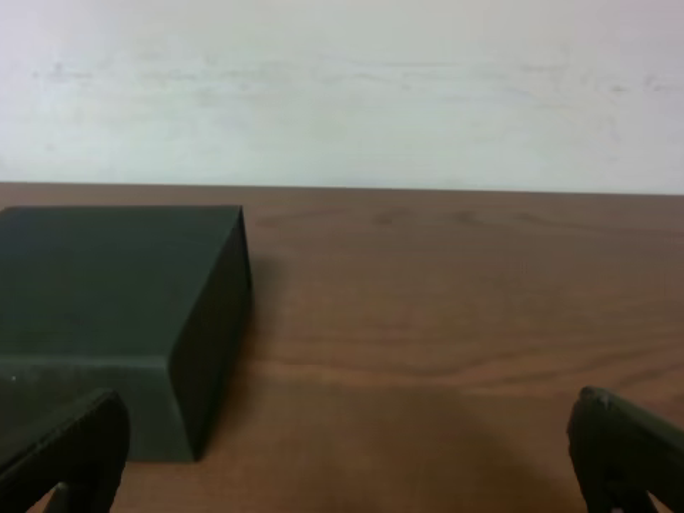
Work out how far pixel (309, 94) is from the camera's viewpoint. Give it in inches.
It's 22.3 in away.

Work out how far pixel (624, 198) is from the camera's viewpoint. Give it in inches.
It's 22.8 in away.

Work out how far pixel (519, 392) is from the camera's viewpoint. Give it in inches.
It's 12.4 in away.

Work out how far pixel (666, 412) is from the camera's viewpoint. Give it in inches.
It's 11.7 in away.

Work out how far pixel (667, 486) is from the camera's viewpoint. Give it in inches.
It's 2.6 in away.

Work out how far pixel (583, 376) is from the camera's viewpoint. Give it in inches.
It's 12.8 in away.

